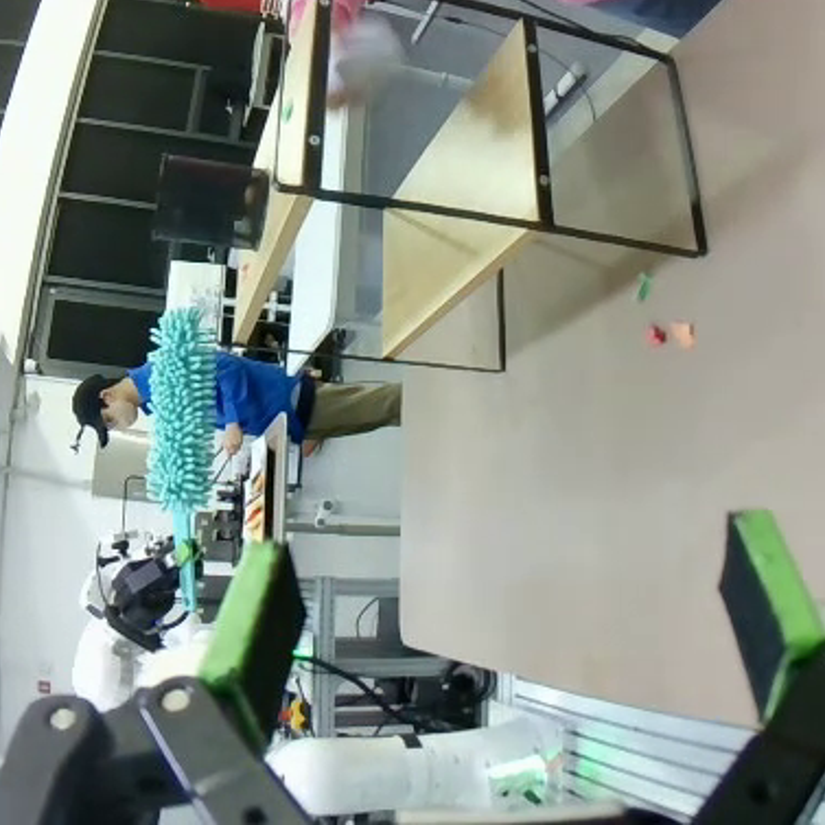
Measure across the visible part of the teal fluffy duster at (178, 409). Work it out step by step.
Real span ≈ 7.9 cm
Opposite edges: (153, 409), (212, 410)
Apparent span = √((212 - 153)² + (410 - 409)²) = 59 px
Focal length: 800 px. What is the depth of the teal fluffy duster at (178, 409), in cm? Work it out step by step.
Distance from the camera = focal length × real span / apparent span = 800 × 7.9 / 59 = 107.1 cm
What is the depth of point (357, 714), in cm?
219.7
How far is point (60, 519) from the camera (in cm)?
488.2
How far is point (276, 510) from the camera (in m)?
2.222
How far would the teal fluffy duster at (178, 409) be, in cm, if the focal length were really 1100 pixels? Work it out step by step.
Distance from the camera = focal length × real span / apparent span = 1100 × 7.9 / 59 = 147.3 cm
